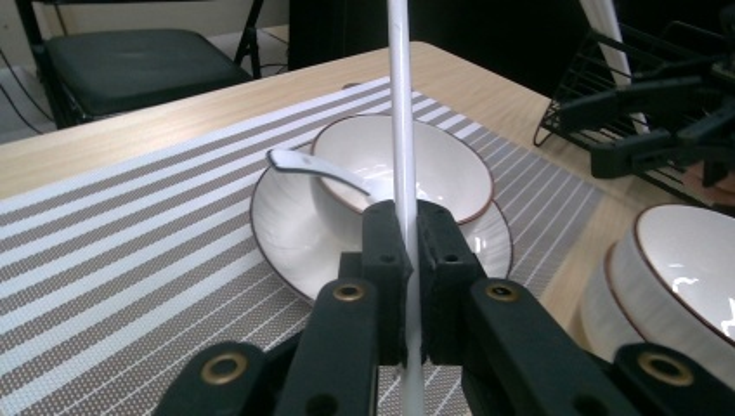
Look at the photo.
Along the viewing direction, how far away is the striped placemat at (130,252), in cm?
23.7 cm

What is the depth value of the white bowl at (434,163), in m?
0.278 m

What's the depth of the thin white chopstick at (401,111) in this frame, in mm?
109 mm

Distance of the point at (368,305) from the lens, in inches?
2.6 in

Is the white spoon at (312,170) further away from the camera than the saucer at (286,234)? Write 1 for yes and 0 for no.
0

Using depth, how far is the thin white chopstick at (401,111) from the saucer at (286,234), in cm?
17.0 cm

